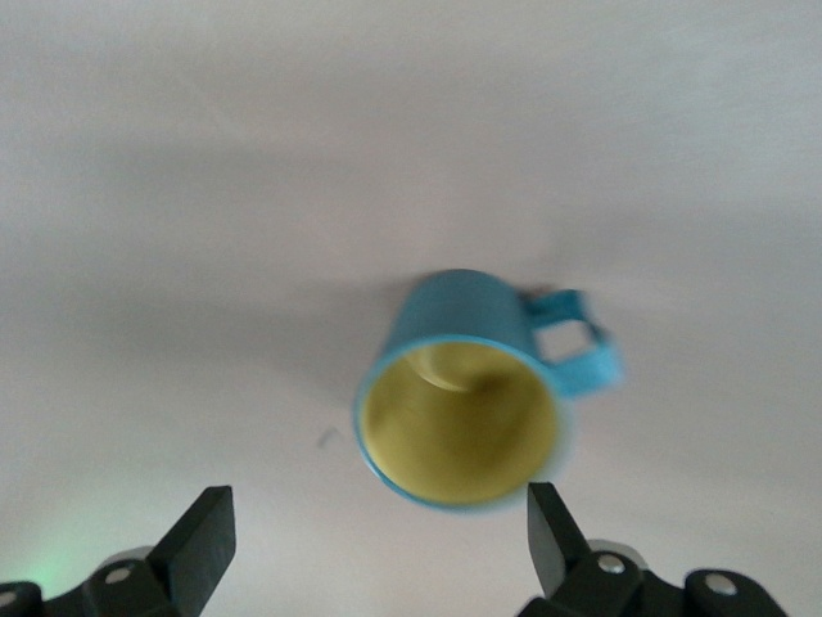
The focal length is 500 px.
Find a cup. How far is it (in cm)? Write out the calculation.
Pixel: (464, 418)
Endpoints: (406, 496), (543, 295)
Span in pixels = √((543 − 406)² + (496 − 295)²) = 243 px
True span ≈ 12.2 cm
Distance from the camera = focal length × true span ÷ span in pixels = 500 × 12.2 ÷ 243 = 25.1 cm
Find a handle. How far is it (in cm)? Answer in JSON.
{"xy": [583, 373], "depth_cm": 24.8}
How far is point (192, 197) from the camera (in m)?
0.27
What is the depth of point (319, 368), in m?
0.29
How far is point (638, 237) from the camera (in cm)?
24.6
